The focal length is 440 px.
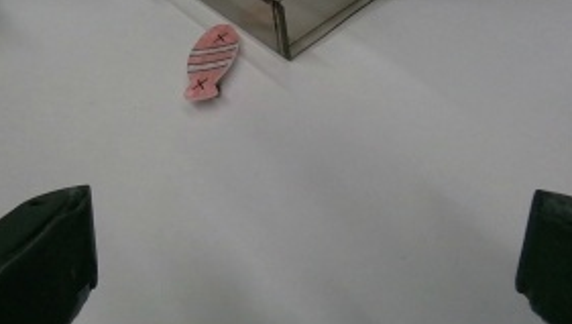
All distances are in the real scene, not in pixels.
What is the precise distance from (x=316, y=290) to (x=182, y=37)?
15.1cm

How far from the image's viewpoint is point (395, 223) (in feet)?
0.511

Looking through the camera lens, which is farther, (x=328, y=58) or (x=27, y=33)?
(x=27, y=33)

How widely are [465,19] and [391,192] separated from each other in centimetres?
10.9

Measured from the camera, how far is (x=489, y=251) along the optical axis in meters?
0.147

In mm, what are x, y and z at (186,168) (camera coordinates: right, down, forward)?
(-41, 3, 177)

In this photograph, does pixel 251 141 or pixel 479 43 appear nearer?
pixel 251 141

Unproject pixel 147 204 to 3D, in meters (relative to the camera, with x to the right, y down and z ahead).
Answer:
(-0.054, 0.017, 0.168)

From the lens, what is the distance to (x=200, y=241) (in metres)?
0.157

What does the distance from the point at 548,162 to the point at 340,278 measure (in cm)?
8.9

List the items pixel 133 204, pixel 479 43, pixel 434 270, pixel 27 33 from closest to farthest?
pixel 434 270 < pixel 133 204 < pixel 479 43 < pixel 27 33

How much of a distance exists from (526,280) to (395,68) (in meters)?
0.130

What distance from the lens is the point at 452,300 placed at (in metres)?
0.138

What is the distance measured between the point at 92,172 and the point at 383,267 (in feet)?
0.397

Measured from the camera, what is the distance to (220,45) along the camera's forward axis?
0.216 metres

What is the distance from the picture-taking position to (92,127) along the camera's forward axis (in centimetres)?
19.5

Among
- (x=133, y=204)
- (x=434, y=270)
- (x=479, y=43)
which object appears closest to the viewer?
(x=434, y=270)

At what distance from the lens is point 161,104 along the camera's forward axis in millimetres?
200

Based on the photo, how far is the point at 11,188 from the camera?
6.99 inches

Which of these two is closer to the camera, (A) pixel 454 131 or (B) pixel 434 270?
(B) pixel 434 270

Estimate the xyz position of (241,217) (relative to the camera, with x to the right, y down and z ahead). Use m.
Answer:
(-0.017, 0.020, 0.162)

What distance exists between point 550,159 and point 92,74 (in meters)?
0.205

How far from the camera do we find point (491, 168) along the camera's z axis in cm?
16.6
